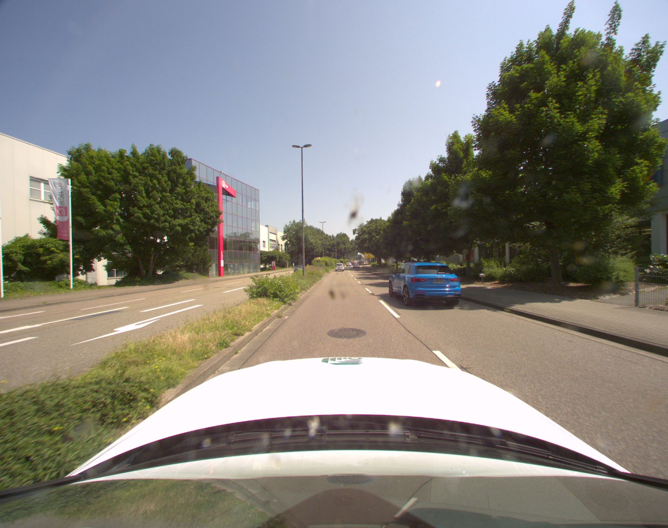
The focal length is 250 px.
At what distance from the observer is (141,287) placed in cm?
1996

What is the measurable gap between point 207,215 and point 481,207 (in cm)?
2315

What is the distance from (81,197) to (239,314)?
21.2 m

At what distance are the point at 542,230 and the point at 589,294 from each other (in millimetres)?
3174

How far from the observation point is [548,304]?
7943 mm

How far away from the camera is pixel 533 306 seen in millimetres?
7831

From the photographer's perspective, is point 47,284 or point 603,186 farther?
point 47,284

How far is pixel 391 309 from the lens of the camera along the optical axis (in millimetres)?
8474

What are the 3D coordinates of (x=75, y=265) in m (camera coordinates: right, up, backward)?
(-19.51, -0.19, -18.53)

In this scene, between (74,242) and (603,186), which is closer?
(603,186)

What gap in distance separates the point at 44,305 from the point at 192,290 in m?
7.00

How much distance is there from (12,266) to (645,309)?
30128 mm

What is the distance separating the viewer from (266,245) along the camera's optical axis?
7762 cm

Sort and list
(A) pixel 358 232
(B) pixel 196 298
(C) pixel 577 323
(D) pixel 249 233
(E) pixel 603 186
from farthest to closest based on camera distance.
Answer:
(A) pixel 358 232
(D) pixel 249 233
(B) pixel 196 298
(E) pixel 603 186
(C) pixel 577 323

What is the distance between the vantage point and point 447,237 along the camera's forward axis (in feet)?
63.5

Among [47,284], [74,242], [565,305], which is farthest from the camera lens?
[74,242]

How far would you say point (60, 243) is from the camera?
1735 cm

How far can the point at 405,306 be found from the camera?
8.90 m

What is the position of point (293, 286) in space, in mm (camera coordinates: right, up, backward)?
(-2020, -1066, -11286)

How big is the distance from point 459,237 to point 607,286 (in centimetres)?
952

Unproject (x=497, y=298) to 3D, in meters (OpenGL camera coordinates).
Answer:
(6.18, -1.38, -9.72)

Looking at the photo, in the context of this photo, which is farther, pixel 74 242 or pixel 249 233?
pixel 249 233

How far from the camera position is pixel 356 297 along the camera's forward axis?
11.4 m
